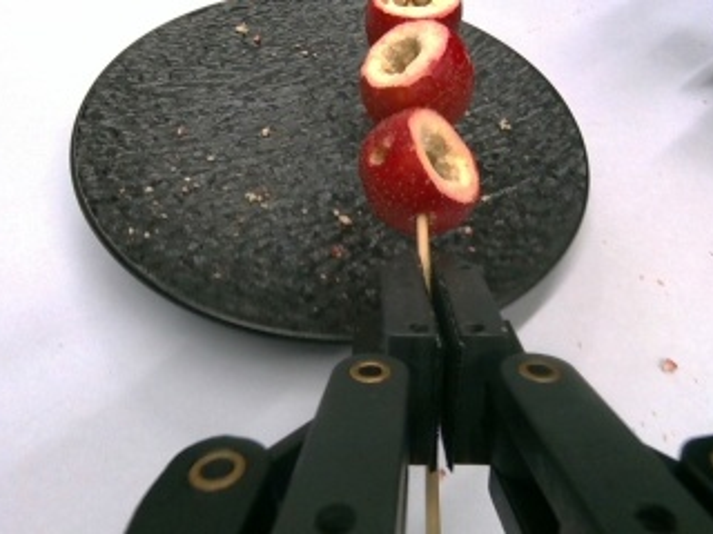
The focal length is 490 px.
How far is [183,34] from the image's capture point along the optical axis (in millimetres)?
232

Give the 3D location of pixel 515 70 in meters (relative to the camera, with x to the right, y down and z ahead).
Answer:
(0.079, -0.098, 0.237)

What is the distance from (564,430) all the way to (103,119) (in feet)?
0.66

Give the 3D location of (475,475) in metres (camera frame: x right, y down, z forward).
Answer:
(0.036, 0.063, 0.145)

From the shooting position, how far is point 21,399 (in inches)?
6.04

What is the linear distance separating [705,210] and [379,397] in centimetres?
22.9

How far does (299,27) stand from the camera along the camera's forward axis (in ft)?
0.82

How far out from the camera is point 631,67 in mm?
285

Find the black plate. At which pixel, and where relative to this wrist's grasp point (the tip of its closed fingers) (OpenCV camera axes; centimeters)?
(181, 167), offset (-8.3, -4.7, 8.0)

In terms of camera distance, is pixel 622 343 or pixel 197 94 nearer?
pixel 622 343

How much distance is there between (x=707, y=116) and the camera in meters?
0.26

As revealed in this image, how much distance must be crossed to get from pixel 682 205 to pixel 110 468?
255 mm

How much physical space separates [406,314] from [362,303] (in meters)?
0.08

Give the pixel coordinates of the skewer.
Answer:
[422, 239]

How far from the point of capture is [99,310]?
17.2 centimetres

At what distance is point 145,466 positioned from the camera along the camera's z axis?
0.14 metres

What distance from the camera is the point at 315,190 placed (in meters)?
0.20

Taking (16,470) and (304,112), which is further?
(304,112)

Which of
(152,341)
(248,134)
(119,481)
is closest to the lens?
(119,481)
